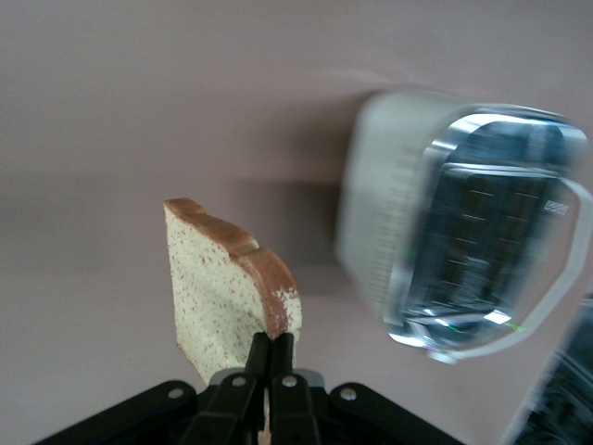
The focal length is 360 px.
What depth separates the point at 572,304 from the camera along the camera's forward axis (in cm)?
68.7

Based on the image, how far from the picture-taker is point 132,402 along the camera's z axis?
0.106 metres

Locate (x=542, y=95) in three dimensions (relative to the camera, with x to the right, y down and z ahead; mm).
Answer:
(333, -175, 485)

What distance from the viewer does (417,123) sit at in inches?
12.75

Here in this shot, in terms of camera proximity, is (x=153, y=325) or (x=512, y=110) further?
(x=153, y=325)

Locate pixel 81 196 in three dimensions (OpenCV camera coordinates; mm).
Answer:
(-248, -32, 406)

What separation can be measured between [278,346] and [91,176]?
0.355 meters

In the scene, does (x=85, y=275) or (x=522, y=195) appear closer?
(x=522, y=195)

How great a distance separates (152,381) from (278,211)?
327 millimetres

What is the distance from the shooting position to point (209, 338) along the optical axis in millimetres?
193

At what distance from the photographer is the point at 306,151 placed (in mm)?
444

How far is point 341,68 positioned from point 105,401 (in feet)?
1.882

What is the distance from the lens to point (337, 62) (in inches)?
16.13

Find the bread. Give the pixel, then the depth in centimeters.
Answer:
[215, 301], 18.1 centimeters

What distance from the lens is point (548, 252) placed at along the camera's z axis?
0.614 m

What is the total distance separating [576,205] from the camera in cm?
58.3

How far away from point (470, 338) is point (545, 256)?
0.345 m

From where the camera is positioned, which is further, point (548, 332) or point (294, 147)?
point (548, 332)
